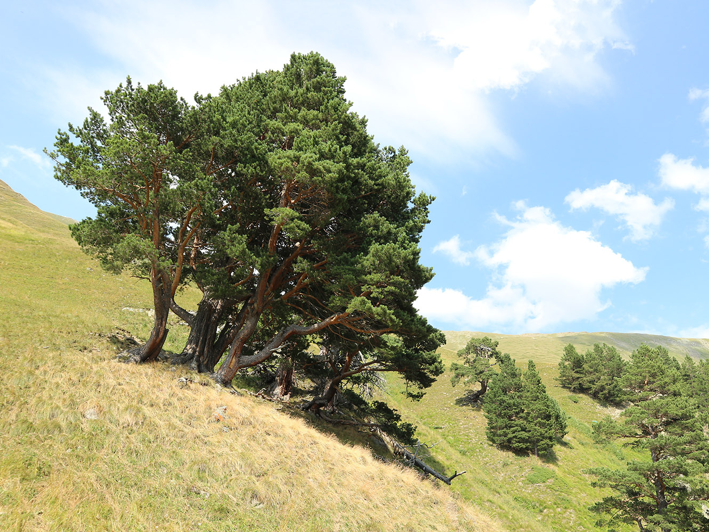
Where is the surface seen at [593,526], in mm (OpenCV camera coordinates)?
(17885, 19530, 25615)

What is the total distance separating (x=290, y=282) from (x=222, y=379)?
18.7 feet

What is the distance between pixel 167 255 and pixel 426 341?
12915mm

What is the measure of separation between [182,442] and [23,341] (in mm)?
10033

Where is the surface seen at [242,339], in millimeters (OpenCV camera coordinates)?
(-5393, 3542, 16523)

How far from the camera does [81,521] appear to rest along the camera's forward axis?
6157 mm

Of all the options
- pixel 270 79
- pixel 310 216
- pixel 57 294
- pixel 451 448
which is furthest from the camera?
pixel 451 448

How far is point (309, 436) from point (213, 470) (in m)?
5.27

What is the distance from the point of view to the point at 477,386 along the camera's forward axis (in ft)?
169

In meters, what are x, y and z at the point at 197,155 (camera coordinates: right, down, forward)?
(-6.55, -4.61, 14.35)

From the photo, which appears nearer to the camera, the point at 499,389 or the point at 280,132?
the point at 280,132

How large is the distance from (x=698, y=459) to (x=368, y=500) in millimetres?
23902

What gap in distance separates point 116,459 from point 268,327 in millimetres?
11985

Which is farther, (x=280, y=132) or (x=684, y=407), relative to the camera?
(x=684, y=407)

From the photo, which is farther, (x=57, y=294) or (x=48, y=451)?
(x=57, y=294)

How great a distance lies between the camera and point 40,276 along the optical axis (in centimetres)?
3173

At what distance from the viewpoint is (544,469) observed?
3286 cm

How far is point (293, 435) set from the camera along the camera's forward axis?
42.0 ft

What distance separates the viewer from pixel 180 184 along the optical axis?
1334cm

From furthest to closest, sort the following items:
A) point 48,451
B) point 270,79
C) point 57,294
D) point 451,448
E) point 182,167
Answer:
point 451,448, point 57,294, point 270,79, point 182,167, point 48,451

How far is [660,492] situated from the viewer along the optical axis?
21453 mm

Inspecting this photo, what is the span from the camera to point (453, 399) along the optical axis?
49.3 m

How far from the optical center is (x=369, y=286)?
533 inches
